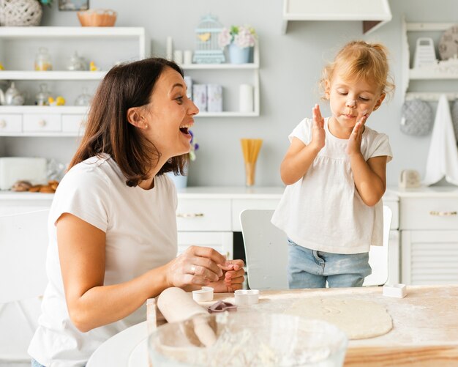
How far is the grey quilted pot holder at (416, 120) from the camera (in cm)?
349.6
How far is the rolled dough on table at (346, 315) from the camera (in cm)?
102.6
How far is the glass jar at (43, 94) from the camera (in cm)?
354.9
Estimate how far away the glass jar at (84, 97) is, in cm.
351.8
